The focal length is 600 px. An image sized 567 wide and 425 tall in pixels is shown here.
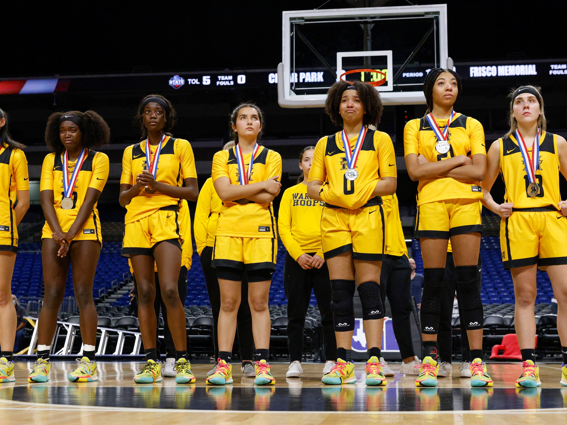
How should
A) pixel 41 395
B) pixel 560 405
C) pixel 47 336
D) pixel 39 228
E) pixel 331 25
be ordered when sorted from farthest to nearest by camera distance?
1. pixel 39 228
2. pixel 331 25
3. pixel 47 336
4. pixel 41 395
5. pixel 560 405

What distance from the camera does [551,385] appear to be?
3532 millimetres

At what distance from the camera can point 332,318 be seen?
4.46 metres

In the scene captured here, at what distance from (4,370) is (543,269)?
11.9 ft

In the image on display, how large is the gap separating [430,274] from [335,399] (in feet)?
3.65

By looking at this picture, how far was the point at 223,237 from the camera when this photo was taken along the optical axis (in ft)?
13.3

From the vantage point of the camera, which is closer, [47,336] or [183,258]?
[47,336]

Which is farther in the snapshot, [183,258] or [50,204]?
[183,258]

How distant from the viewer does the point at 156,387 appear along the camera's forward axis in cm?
372

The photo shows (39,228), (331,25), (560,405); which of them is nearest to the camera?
(560,405)

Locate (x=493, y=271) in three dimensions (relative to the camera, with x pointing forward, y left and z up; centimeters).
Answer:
(1649, -586, -164)

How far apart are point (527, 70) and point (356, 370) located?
1557cm

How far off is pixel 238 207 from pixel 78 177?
4.42 ft

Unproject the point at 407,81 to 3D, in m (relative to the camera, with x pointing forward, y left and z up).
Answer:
(7.73, -1.60, 1.69)

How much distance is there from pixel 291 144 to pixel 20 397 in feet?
60.5

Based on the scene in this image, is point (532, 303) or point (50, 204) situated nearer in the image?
point (532, 303)

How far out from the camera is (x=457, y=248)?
3.68 m

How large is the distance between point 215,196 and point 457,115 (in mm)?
2177

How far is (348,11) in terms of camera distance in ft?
25.7

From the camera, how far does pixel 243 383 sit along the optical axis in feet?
13.0

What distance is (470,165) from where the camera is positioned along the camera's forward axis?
371 cm

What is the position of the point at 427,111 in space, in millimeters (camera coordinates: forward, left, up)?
(4076, -987, 691)

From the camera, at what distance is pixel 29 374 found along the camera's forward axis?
184 inches
